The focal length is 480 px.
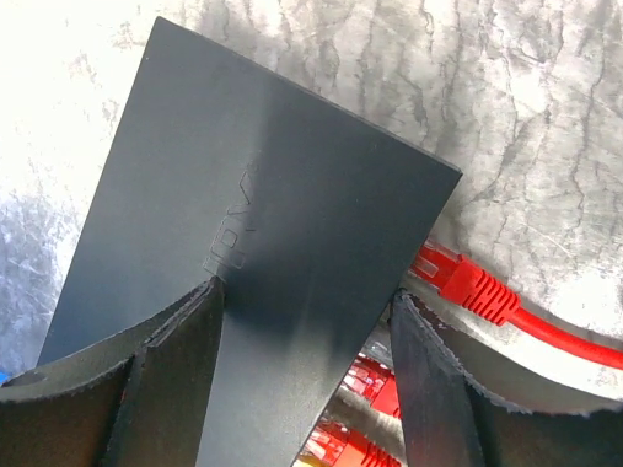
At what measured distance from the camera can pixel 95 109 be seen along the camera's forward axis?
18.2 cm

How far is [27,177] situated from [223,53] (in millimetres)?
110

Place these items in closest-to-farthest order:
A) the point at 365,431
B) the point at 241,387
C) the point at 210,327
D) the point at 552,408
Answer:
1. the point at 552,408
2. the point at 210,327
3. the point at 241,387
4. the point at 365,431

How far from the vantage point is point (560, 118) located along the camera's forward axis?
0.141 metres

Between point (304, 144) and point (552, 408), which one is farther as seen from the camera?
point (304, 144)

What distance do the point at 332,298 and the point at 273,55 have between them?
82 mm

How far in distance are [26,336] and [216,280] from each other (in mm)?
118

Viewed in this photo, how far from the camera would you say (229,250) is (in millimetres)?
148

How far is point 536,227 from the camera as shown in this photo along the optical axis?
14.8 centimetres

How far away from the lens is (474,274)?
0.144m

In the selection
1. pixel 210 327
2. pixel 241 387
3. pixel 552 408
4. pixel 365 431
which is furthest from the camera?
pixel 365 431

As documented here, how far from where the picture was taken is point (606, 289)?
0.478 ft

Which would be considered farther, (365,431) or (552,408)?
(365,431)

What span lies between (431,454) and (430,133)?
0.097 m

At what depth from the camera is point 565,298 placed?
149 mm

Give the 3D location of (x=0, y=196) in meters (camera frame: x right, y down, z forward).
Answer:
(-0.129, -0.016, 0.201)

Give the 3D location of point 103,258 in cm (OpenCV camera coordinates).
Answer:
(-6.8, 0.8, 16.0)

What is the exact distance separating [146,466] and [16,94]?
16.4cm

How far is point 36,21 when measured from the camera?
0.182 m

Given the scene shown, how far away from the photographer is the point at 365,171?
0.133 metres

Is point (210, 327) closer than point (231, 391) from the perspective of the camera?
Yes

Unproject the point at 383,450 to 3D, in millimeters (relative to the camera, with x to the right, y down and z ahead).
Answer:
(27, 80, 175)

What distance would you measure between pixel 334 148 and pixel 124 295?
3.36 inches
